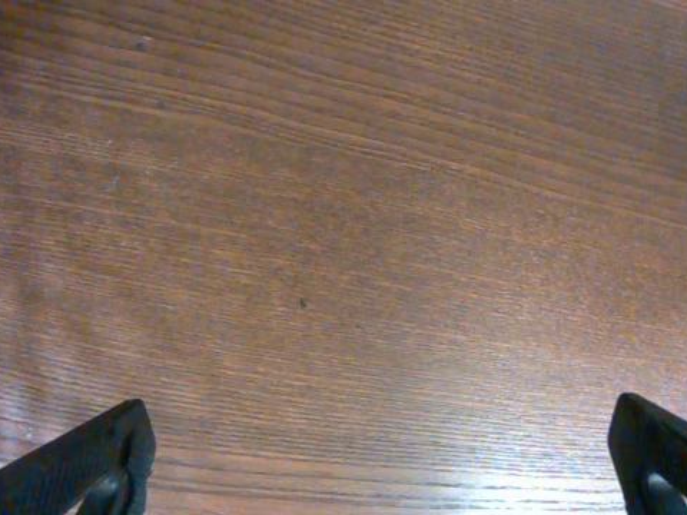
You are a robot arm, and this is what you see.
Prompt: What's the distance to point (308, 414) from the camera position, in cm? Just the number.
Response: 21.9

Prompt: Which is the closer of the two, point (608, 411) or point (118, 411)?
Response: point (118, 411)

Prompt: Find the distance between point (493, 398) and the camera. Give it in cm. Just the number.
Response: 22.4

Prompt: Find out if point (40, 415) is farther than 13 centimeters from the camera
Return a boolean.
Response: true

